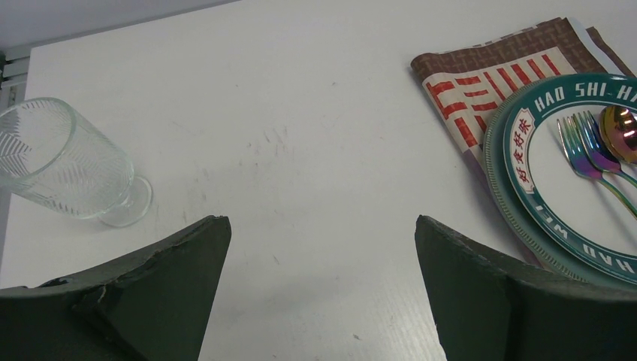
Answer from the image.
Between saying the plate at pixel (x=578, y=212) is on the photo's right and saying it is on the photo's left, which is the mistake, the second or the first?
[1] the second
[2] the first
[1] the second
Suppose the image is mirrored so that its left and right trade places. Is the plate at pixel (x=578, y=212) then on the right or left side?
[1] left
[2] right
[1] left
